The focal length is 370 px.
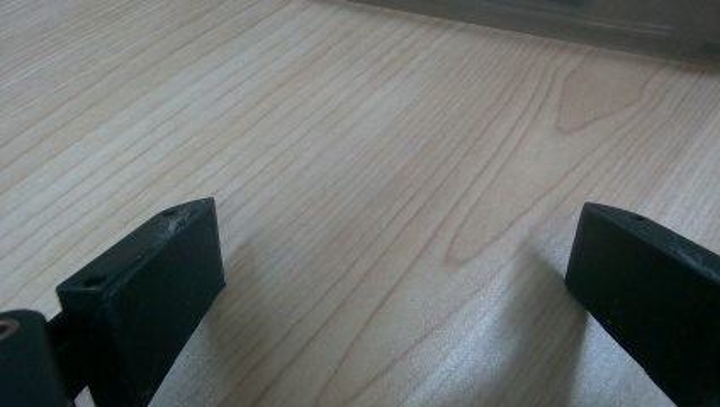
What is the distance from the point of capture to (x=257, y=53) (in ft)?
0.431

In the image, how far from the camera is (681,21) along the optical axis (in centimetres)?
14.0

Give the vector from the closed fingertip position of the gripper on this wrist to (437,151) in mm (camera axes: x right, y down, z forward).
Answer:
(14, -24, 0)

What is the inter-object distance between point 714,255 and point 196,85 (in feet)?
0.461

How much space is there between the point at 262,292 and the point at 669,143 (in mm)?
132

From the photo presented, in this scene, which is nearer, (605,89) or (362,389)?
(362,389)

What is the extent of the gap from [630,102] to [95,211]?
0.172 metres

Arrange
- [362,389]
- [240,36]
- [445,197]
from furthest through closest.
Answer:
[240,36]
[445,197]
[362,389]

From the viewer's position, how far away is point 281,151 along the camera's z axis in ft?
0.373

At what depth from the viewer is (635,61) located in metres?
0.131

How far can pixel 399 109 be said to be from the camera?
12.1 cm

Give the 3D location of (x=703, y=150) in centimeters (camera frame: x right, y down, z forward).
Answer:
(10.8, -1.7, 11.5)

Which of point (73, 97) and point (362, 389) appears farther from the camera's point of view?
point (73, 97)

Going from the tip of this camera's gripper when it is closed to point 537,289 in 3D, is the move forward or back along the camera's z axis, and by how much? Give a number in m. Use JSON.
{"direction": "back", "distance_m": 0.018}

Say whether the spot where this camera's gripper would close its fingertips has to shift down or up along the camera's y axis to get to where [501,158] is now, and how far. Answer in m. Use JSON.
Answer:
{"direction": "up", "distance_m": 0.021}

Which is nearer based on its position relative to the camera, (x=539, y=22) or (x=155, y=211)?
(x=155, y=211)

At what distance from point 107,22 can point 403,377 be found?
16.0cm

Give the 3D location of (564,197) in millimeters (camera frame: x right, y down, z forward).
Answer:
(60, -2, 107)

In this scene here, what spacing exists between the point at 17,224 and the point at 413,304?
11.2cm

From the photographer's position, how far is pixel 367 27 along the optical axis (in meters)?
0.137

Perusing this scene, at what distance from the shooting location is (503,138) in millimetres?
116

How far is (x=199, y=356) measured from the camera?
8.8 centimetres

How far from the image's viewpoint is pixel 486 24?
139 mm

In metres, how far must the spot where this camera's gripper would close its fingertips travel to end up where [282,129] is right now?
0.046

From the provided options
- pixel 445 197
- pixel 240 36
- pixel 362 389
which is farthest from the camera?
pixel 240 36

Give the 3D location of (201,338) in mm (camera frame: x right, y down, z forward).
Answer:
(-39, 33, 90)
